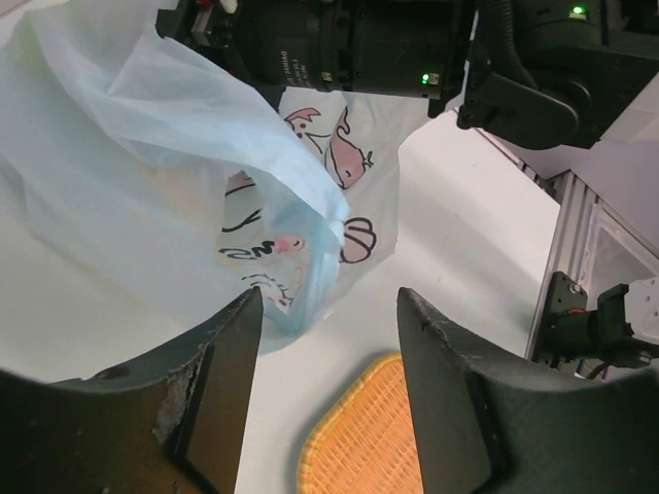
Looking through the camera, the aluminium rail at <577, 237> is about 662 mm away.
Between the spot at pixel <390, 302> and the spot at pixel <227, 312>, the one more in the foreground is the spot at pixel <227, 312>.
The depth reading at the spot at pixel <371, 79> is 211 mm.
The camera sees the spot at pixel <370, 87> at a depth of 216 mm.
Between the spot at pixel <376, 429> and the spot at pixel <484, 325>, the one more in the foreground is the spot at pixel <376, 429>.
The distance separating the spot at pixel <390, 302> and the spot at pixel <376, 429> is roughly 139 mm.
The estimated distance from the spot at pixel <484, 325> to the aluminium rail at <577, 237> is 277 mm.
